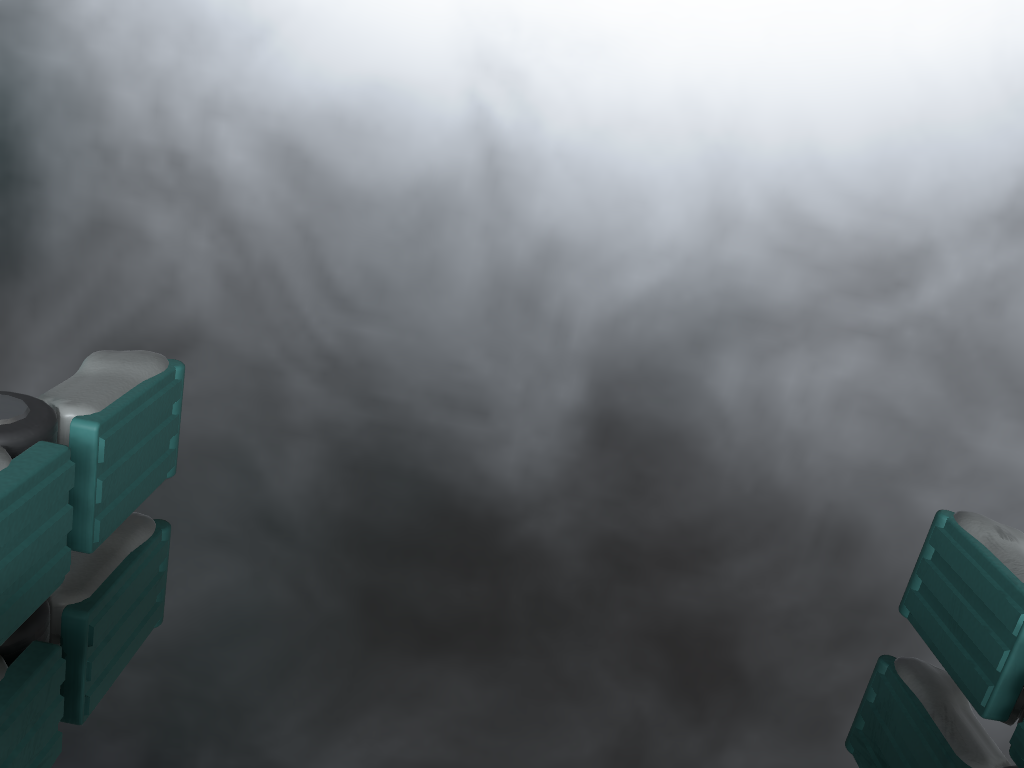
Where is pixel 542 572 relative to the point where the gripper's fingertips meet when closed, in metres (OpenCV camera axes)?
(0.004, 0.021, 0.094)

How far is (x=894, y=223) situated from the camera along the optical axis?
20.9 cm

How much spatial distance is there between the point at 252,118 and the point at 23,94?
53mm

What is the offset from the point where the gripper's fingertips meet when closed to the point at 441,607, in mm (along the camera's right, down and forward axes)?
(-24, 32, 99)

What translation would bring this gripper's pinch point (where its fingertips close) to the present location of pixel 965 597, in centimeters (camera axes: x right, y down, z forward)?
(6.3, 0.2, -1.6)

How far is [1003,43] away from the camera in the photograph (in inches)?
7.73

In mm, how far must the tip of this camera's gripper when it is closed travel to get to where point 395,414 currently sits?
90

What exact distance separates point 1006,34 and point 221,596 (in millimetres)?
239

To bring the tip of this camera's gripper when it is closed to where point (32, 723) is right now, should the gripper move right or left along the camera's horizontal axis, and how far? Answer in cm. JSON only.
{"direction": "left", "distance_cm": 6.3}

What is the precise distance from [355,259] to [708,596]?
0.13m

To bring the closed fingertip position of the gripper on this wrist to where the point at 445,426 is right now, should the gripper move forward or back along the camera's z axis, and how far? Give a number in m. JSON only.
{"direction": "forward", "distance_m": 0.081}

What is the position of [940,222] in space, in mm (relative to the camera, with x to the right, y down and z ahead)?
(101, -38, 209)

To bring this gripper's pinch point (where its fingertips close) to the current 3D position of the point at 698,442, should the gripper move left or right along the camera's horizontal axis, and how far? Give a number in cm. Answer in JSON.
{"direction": "right", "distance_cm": 4.4}

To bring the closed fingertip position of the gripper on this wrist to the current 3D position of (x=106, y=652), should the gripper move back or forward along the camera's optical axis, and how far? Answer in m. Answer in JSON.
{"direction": "back", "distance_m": 0.020}

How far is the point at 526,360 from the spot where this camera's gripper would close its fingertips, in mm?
83

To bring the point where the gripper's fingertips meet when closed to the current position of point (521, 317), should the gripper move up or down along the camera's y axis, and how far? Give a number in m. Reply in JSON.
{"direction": "up", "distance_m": 0.046}

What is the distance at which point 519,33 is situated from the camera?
0.20 m

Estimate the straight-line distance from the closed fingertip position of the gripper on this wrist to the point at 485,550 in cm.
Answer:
9.5

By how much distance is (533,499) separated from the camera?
0.23 meters

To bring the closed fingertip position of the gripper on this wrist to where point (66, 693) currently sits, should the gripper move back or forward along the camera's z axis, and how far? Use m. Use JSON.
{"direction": "back", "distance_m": 0.024}
